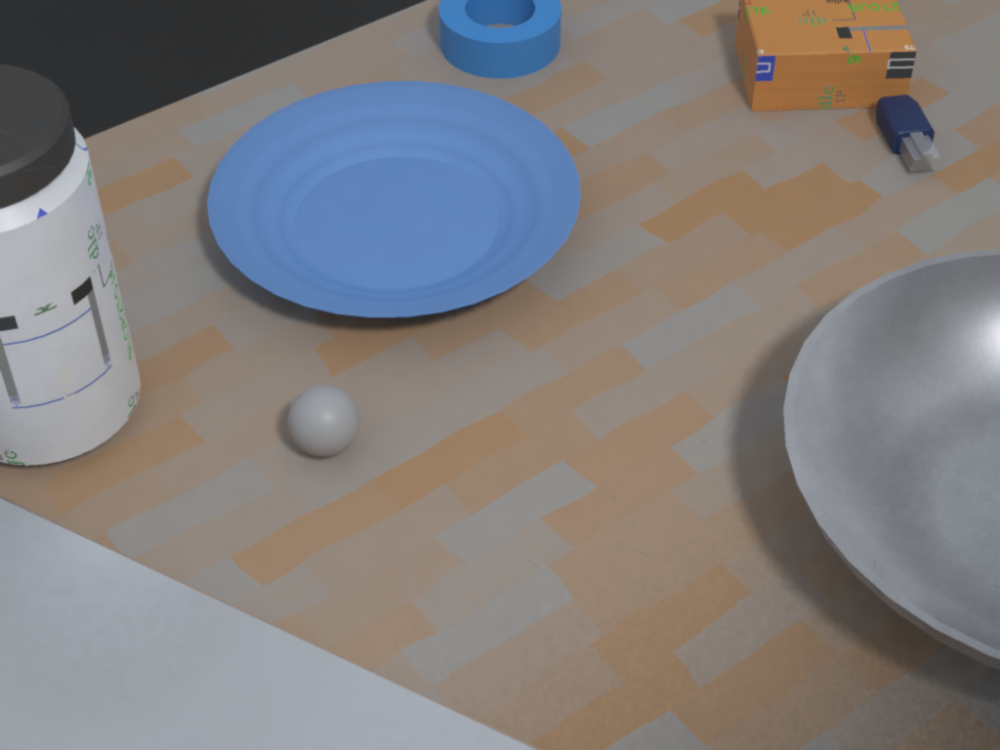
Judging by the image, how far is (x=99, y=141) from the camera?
2.324 ft

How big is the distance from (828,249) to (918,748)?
0.749 ft

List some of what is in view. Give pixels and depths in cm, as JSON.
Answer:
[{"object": "plug", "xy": [907, 131], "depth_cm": 69.0}, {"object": "plate", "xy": [394, 198], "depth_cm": 67.3}]

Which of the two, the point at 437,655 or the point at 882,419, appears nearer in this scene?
the point at 437,655

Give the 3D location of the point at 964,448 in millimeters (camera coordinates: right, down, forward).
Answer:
(162, 26, 575)

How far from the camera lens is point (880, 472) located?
0.563 meters

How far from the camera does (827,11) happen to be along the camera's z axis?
722 millimetres

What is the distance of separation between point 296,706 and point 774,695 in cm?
14.7

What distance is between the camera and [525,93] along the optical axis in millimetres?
731

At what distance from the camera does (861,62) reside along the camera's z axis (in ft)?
2.309

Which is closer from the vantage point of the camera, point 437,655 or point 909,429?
point 437,655

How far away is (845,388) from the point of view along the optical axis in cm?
57.0

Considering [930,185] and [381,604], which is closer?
[381,604]

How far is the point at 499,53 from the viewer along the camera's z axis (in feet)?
2.393

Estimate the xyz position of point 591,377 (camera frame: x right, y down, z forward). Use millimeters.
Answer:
(34, 1, 607)

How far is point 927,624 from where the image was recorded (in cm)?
47.7

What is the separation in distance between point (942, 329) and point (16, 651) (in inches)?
13.21

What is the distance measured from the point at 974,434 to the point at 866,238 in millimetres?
112
